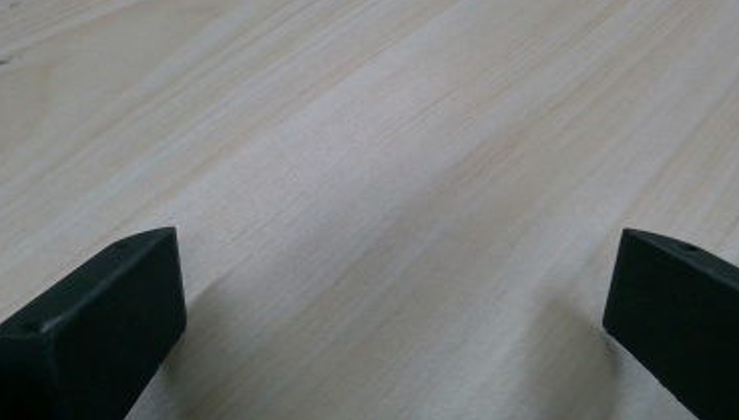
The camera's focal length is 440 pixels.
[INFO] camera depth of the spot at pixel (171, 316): 8 centimetres
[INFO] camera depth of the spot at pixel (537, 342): 10 centimetres
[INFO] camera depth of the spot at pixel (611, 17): 15 centimetres
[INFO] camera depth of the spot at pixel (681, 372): 7 centimetres
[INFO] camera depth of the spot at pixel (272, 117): 12 centimetres
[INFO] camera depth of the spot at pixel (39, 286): 10 centimetres
